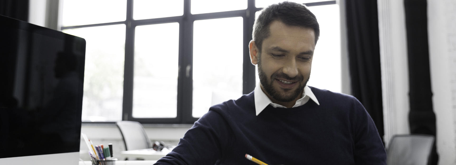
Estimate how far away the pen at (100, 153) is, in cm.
111.7
